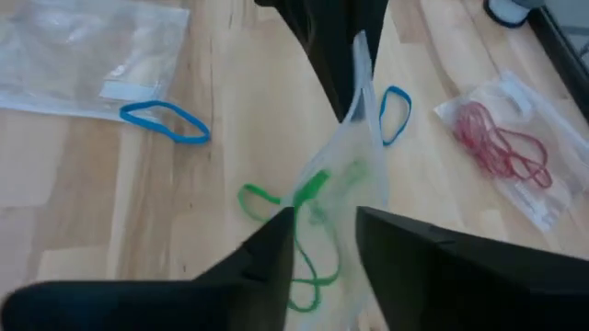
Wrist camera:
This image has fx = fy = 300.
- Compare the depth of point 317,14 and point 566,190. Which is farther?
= point 566,190
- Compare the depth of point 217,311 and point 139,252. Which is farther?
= point 139,252
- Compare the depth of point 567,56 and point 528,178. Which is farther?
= point 567,56
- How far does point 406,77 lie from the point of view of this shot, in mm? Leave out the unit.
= 351
